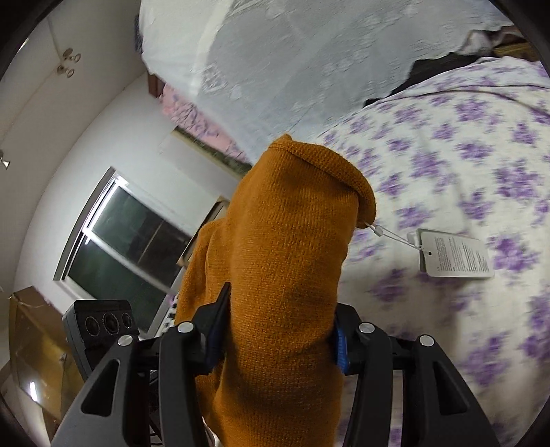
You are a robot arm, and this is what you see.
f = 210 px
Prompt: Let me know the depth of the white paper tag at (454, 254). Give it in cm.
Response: 16.4 cm

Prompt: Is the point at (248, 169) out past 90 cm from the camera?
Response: Yep

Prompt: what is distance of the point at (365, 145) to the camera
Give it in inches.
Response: 16.1 in

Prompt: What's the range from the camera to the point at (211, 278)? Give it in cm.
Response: 14.1 cm

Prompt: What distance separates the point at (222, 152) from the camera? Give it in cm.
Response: 164.6 cm

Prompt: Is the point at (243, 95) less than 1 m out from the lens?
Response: Yep

